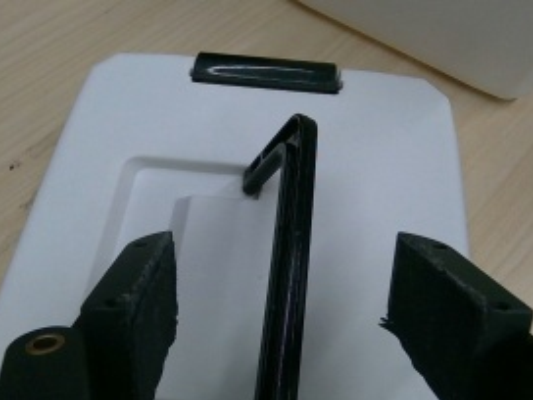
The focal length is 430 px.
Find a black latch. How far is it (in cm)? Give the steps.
Pixel: (267, 71)
Endpoints: (193, 66), (339, 79)
Apparent size = √((339 − 193)² + (79 − 66)²) = 147 px
Actual size ≈ 6.9 cm
Depth = focal length × actual size ÷ apparent size = 430 × 6.9 ÷ 147 = 20.2 cm
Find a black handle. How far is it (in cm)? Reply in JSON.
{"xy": [283, 295], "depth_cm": 11.1}
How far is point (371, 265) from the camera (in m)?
0.163
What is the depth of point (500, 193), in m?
0.204
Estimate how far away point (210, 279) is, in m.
0.163
